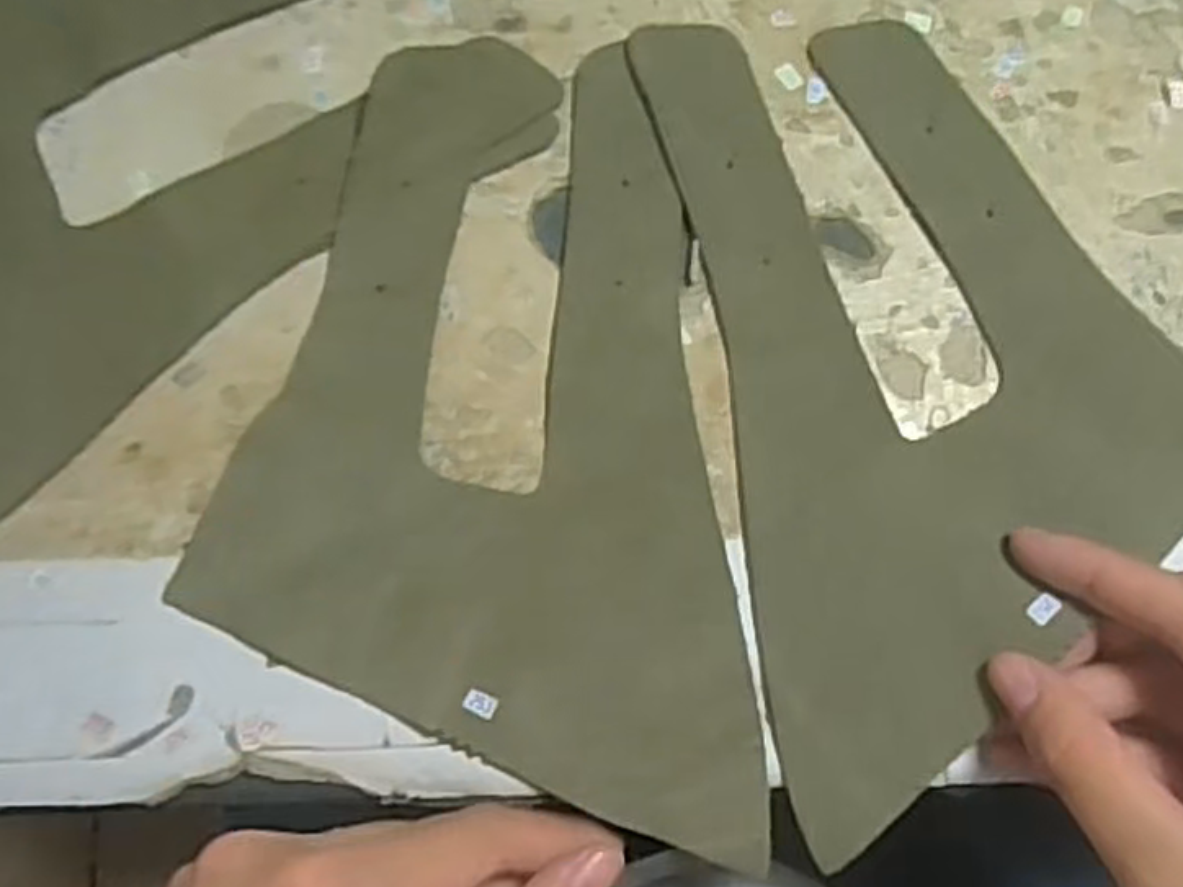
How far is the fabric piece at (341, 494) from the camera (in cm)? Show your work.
Edge pixels: (613, 47), (618, 826)
Actual size: about 19.4 cm
Size in pixels = sqrt((618 - 613)^2 + (826 - 47)^2) = 779 px
Focal length: about 1150 px
Distance from the camera = focal length * actual size / size in pixels = 1150 * 19.4 / 779 = 28.6 cm
